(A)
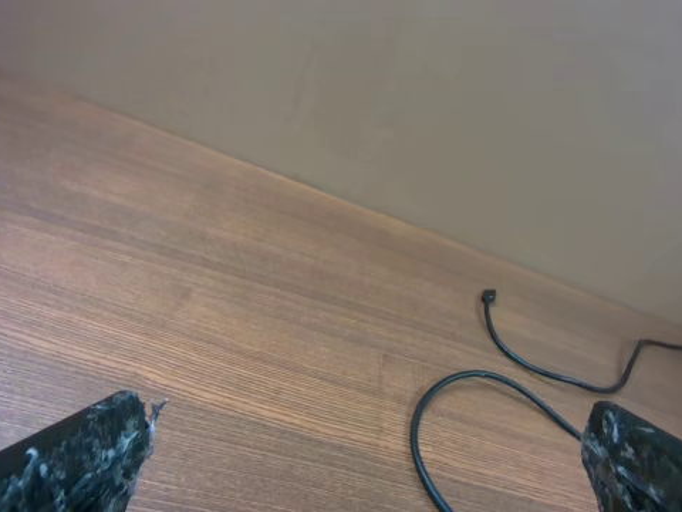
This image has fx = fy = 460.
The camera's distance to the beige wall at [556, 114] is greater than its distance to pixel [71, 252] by 7.6 inches.
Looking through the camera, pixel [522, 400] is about 15.7 inches away.
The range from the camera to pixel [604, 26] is 19.6 inches.
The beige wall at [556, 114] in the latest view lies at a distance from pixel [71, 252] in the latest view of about 21.0 inches.
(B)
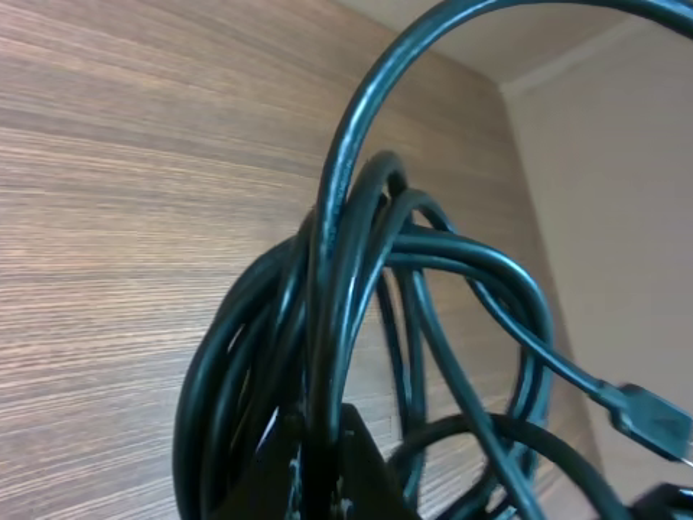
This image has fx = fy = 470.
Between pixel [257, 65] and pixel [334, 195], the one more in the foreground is pixel [334, 195].
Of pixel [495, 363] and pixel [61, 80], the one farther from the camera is pixel [495, 363].
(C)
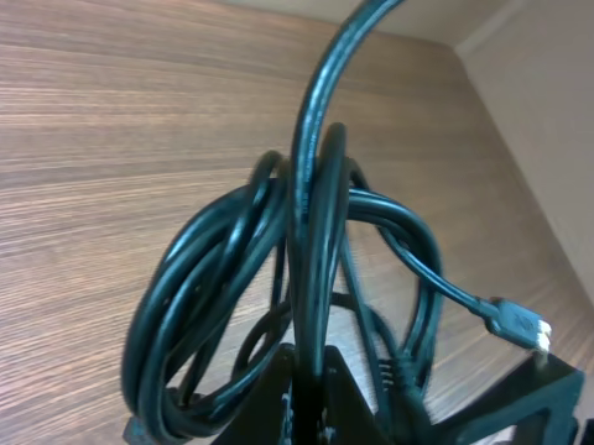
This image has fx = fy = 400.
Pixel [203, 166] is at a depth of 15.8 inches.
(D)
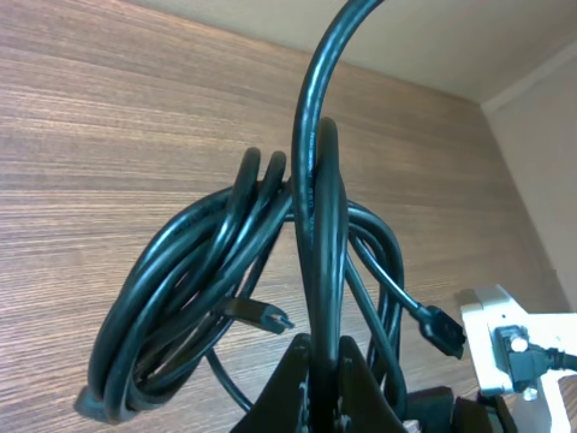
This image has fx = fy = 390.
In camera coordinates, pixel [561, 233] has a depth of 27.5 inches.
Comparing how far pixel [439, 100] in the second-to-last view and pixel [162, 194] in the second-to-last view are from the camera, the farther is pixel [439, 100] in the second-to-last view.
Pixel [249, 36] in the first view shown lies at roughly 21.2 inches from the camera.
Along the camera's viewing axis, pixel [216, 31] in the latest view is 19.5 inches out.
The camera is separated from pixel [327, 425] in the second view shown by 3.1 inches.
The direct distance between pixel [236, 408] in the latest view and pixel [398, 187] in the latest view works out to 14.5 inches.
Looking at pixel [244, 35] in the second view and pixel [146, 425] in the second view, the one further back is pixel [244, 35] in the second view.
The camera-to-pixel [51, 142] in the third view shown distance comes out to 13.2 inches.
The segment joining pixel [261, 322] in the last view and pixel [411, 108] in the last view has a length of 25.4 inches.
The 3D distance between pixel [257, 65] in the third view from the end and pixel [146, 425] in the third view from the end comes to 13.3 inches.
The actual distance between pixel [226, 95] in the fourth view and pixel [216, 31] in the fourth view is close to 3.8 inches.
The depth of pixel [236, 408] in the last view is 12.9 inches.
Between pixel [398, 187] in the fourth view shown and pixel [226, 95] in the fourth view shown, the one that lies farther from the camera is pixel [398, 187] in the fourth view shown.
